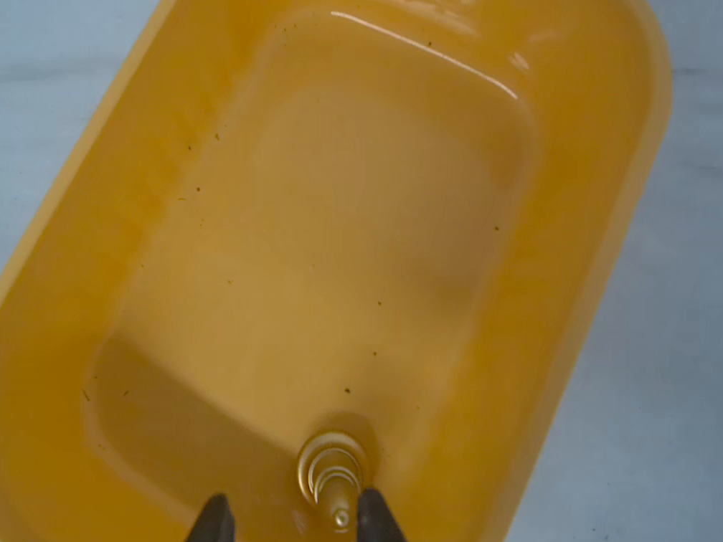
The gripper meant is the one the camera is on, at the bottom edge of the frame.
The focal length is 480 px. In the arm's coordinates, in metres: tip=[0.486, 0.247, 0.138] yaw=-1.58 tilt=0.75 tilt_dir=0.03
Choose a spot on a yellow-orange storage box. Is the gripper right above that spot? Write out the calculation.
Yellow-orange storage box: pixel (67, 233)
Spot straight below the gripper: (301, 459)
Gap right in the picture ≈ -0.081 m
Gap up in the picture ≈ 0.072 m
Picture right, in the arm's axes = (cos(yaw), sin(yaw)) = (cos(-1.58), sin(-1.58)) = (-0.009, -1.000)
Picture up, in the arm's axes = (-sin(yaw), cos(yaw)) = (1.000, -0.009)
Move = gap right × picture right + gap up × picture up = -0.081 × (-0.009, -1.000) + 0.072 × (1.000, -0.009) = (0.073, 0.080) m
Goal = tip + move = (0.486, 0.247) + (0.073, 0.080) = (0.559, 0.327) m
Distance to move = √(0.073² + 0.080²) = 0.108 m
Lined up (within 0.02 m)? 0.108 ≥ 0.02, so no
